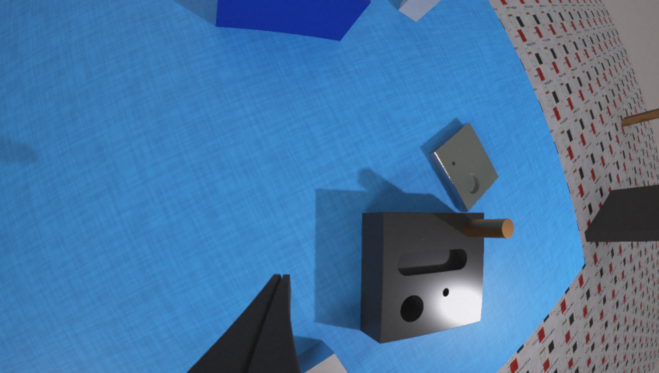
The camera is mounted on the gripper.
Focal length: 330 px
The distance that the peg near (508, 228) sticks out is 1.7in.
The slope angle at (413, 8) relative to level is 90 deg.
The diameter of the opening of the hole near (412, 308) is 0.9in.
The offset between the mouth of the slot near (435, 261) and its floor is 0.4in.
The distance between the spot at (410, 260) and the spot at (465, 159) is 4.7in.
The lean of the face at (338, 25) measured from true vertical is 0 deg.
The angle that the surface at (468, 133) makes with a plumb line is 90 deg.
